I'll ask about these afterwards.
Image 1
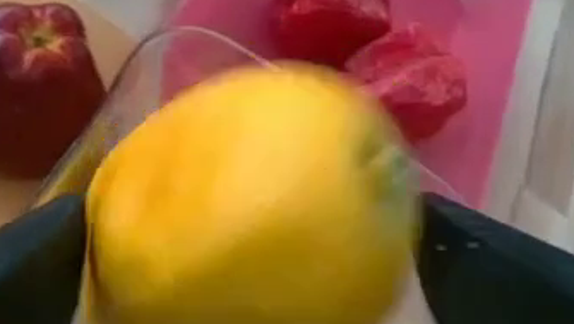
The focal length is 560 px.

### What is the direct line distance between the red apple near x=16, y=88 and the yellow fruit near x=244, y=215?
about 161 mm

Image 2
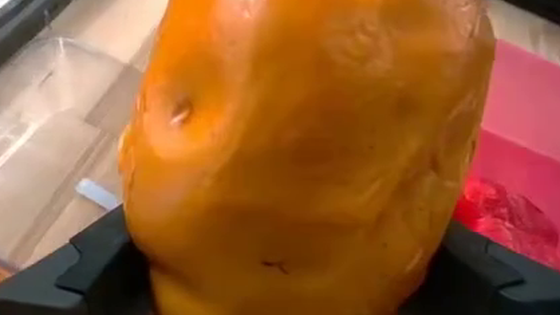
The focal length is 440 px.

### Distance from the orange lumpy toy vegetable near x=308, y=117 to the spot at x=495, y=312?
about 38 mm

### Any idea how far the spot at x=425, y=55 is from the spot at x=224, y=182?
about 33 mm

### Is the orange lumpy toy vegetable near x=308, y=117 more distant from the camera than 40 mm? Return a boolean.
true

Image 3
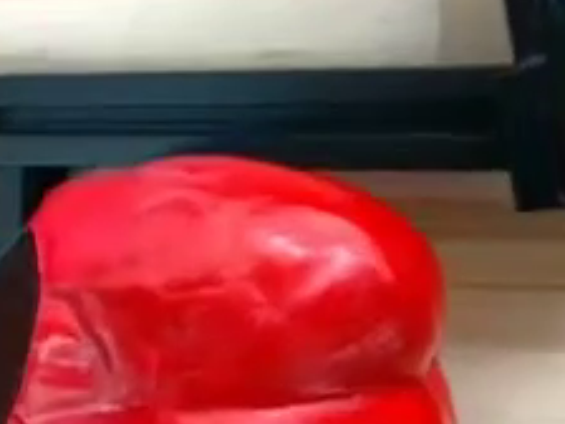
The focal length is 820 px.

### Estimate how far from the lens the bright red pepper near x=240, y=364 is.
about 112 mm

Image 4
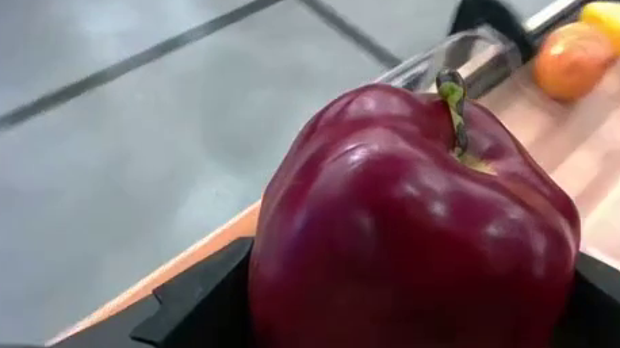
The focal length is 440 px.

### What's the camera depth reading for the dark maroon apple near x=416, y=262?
about 70 mm

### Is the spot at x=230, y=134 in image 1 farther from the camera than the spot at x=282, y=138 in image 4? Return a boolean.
false

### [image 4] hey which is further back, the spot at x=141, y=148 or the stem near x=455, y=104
the spot at x=141, y=148

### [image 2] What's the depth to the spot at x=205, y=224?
about 65 mm

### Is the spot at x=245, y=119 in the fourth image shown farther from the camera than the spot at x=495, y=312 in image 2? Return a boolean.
true

